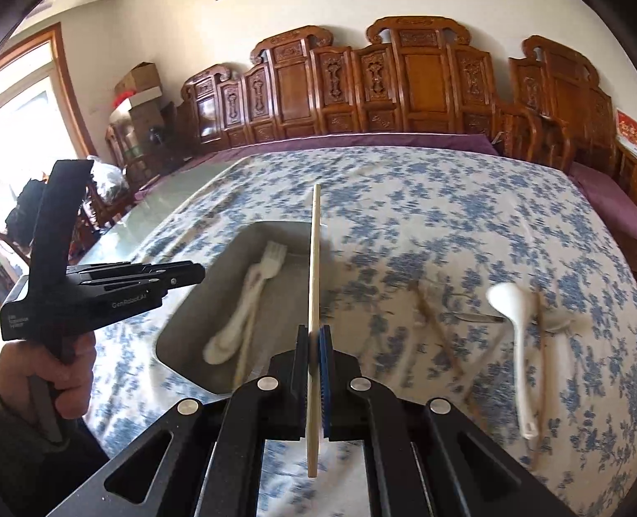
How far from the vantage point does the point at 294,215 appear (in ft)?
1.384

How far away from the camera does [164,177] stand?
1418mm

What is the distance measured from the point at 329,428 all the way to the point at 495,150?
1.123m

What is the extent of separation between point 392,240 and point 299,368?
0.270 meters

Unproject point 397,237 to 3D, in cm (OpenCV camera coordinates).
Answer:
(10.5, -2.9, 33.1)

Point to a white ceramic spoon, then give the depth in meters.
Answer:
(517,323), 0.180 meters

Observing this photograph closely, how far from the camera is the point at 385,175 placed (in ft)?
1.582

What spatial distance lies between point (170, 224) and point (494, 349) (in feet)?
2.107

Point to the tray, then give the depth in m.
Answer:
(181, 323), 0.232 m

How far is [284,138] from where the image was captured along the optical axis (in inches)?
54.66

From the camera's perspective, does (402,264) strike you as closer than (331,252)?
Yes

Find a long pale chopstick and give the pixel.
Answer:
[314, 281]

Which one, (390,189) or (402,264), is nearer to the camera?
(402,264)

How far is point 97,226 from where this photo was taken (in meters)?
1.132

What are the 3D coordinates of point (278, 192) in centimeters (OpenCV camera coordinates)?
(-8.1, -13.6, 51.0)

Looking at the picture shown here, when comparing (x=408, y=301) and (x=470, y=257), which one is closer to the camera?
(x=408, y=301)

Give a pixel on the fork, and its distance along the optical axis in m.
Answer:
(273, 257), 0.329 m

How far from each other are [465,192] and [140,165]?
1.926 metres

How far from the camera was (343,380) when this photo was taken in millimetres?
82

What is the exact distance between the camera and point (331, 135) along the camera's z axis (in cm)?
122.1

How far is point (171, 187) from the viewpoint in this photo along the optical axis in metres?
0.783
